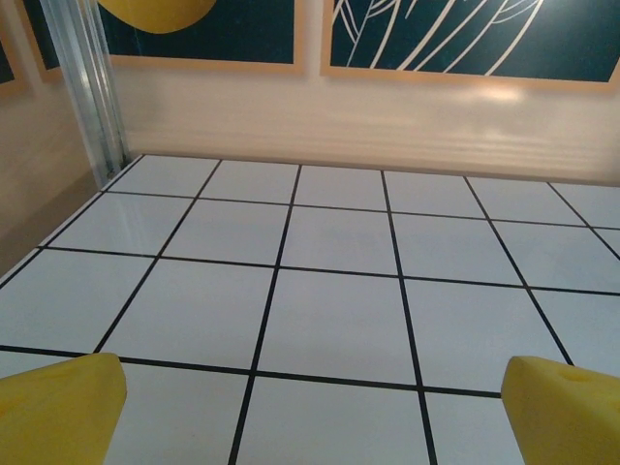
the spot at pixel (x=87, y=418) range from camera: 3.2 inches.
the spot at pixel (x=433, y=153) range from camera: 18.8 inches.
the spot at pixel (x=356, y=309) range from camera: 10.9 inches.
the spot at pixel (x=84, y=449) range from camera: 3.1 inches.
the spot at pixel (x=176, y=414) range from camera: 8.1 inches.
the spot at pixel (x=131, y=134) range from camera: 19.6 inches.
